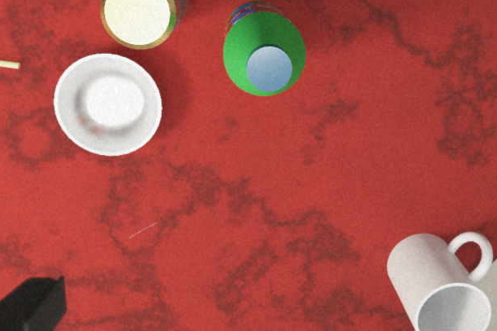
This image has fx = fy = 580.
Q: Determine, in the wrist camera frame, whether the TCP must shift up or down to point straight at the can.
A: up
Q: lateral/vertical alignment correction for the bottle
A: left by 1.6 cm / up by 1.9 cm
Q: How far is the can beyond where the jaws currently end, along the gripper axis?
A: 32.1 cm
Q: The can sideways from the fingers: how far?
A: left by 9.9 cm
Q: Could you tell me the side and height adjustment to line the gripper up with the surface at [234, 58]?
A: left by 3.6 cm / up by 0.7 cm
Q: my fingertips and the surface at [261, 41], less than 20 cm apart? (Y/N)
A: N
